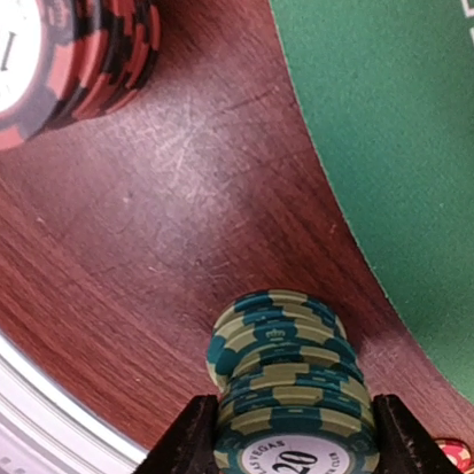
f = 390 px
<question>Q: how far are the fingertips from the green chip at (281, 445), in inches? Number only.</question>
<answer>0.8</answer>
